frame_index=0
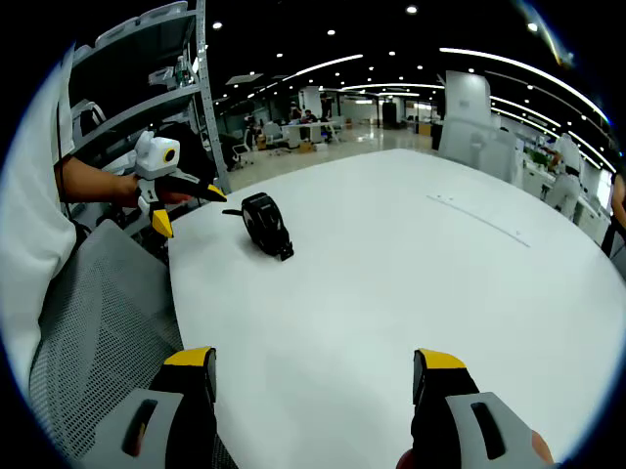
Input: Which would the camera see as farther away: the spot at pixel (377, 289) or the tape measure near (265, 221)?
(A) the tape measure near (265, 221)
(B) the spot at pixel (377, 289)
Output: A
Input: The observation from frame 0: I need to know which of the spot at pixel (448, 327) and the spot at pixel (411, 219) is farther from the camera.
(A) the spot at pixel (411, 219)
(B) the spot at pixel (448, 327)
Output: A
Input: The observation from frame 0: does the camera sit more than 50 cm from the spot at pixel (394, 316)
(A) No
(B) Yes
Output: A
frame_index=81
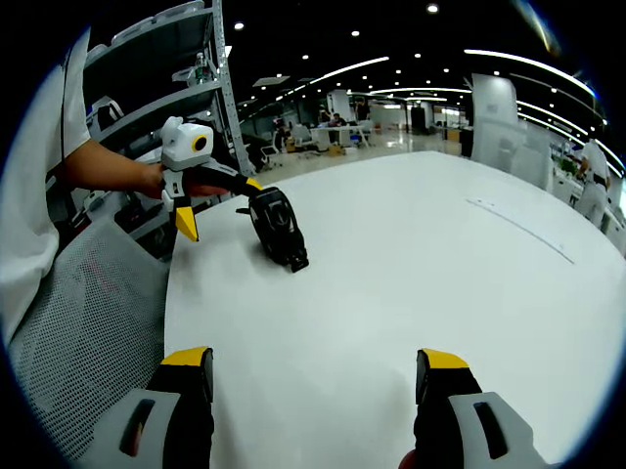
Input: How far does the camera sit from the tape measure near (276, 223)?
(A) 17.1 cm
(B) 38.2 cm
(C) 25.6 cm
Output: C
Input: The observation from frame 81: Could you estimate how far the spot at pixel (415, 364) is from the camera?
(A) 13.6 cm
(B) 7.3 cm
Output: A
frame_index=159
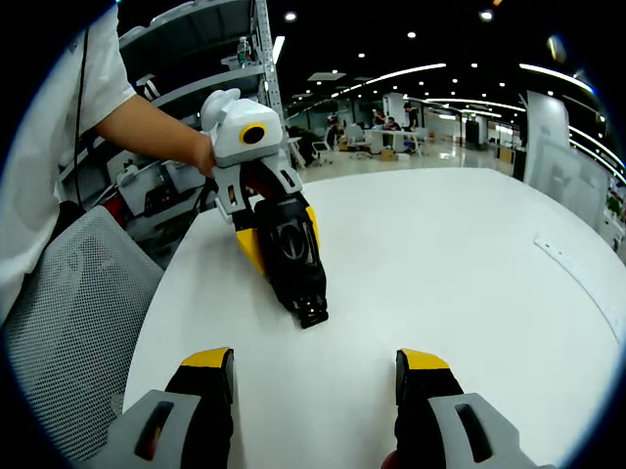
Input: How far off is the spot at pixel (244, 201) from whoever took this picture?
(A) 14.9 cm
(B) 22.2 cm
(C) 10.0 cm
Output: B
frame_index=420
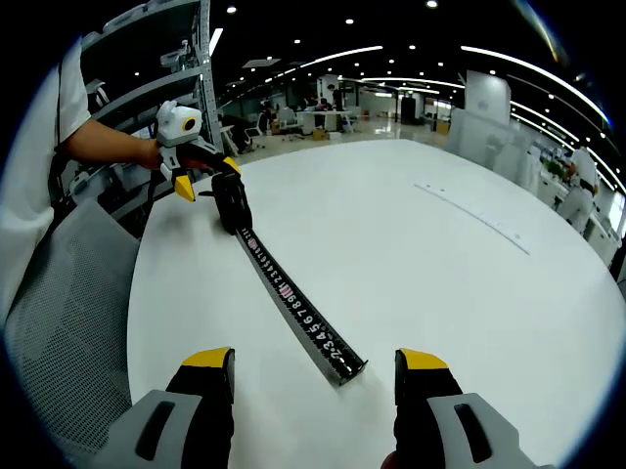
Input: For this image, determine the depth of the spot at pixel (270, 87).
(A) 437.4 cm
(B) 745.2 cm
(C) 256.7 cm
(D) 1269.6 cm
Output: A
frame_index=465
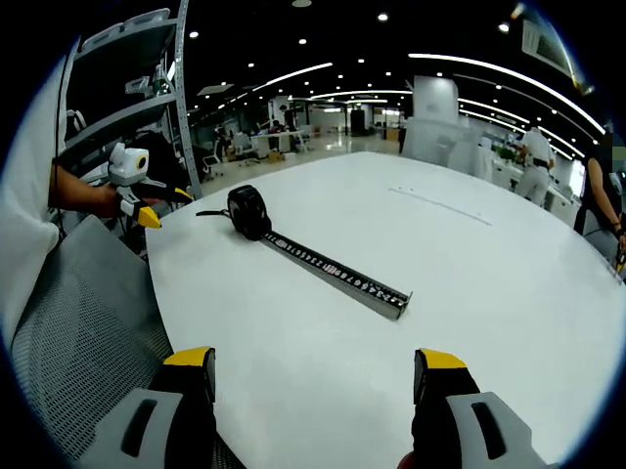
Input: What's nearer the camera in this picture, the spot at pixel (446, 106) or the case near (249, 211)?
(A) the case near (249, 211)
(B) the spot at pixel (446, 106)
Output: A
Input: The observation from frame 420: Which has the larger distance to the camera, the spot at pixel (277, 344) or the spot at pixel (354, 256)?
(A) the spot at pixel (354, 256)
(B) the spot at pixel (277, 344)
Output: A
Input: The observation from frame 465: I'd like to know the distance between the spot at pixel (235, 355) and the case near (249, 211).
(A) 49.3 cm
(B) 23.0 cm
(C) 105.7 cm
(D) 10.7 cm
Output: B
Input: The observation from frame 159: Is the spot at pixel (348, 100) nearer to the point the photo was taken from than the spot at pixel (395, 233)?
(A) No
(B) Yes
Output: A
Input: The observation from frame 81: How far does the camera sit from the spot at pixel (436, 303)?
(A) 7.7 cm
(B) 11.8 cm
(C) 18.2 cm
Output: C
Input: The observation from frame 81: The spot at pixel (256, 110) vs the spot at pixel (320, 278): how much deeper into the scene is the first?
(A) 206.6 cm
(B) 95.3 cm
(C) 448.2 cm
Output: C
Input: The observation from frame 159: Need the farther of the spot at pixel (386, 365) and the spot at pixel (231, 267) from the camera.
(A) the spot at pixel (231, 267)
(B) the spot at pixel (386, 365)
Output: A
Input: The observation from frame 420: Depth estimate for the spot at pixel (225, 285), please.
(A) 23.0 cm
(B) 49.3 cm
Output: A
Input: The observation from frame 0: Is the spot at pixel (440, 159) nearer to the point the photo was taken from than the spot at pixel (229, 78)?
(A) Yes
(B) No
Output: A
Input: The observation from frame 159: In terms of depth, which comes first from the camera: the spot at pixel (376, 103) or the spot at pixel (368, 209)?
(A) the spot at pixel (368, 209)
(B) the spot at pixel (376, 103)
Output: A
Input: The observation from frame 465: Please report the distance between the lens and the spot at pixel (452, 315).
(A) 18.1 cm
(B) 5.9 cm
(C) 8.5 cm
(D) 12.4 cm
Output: A
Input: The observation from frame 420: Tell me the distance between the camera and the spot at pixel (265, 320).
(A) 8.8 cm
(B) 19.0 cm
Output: B
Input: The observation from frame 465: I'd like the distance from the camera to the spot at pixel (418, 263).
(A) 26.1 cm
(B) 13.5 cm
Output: A
